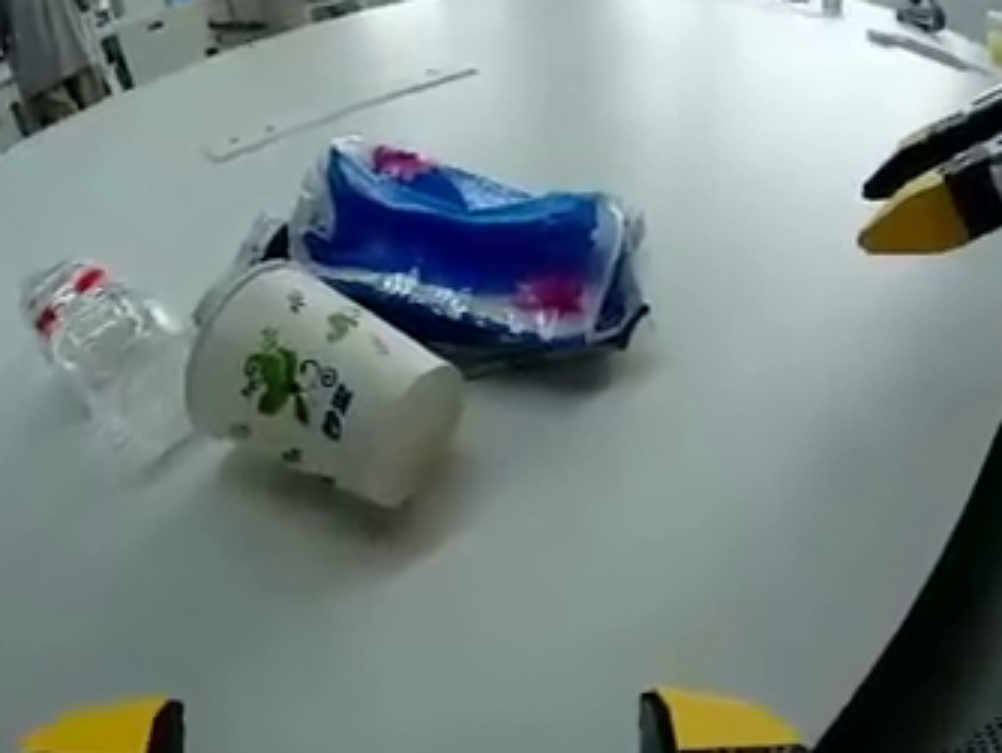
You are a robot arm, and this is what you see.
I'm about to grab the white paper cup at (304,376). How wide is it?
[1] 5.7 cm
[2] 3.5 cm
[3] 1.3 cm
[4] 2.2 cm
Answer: [1] 5.7 cm
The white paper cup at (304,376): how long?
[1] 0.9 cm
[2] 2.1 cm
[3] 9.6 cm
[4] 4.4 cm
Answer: [3] 9.6 cm
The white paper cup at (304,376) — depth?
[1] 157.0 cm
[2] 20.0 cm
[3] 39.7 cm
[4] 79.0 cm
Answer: [2] 20.0 cm
